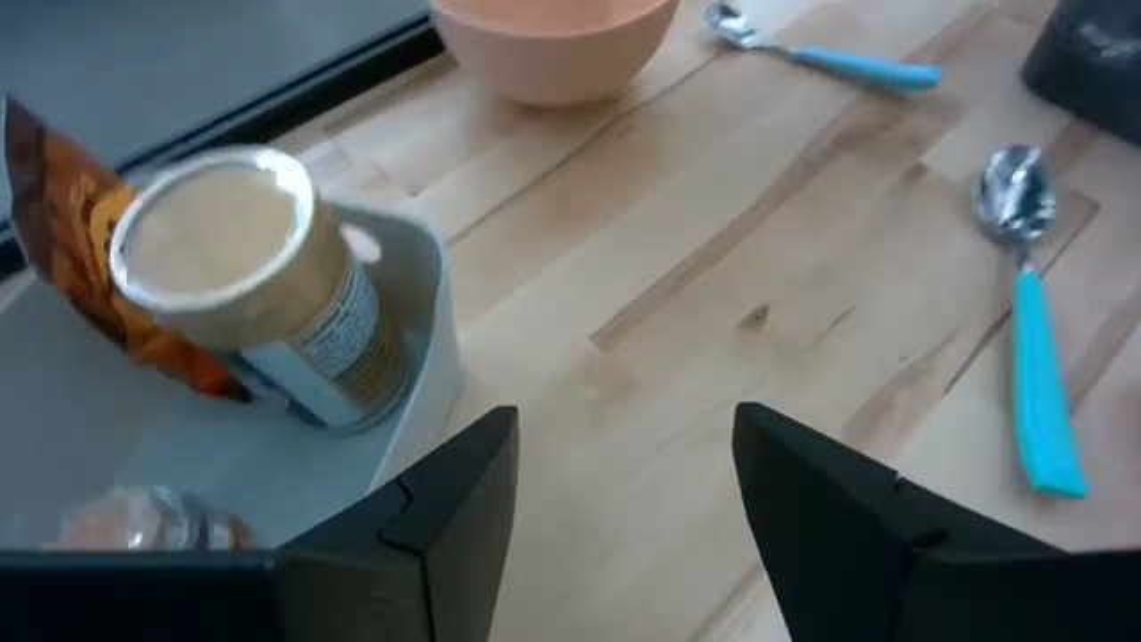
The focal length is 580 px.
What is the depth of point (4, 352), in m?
0.192
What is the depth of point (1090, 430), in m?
0.249
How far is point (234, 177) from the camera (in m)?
0.175
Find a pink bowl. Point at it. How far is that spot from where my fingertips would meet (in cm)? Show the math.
Where the fingertips would meet: at (629, 427), depth ≈ 11.0 cm
Pink bowl: at (555, 41), depth ≈ 27.7 cm
Forward = object depth - fingertip depth = 27.7 - 11.0 = 16.7 cm
Right of the fingertips ≈ -2.0 cm
Down from the fingertips ≈ -15.6 cm
Total distance = √(forward² + right² + down²) = √(16.7² + (-2.0)² + (-15.6)²) = 22.9 cm
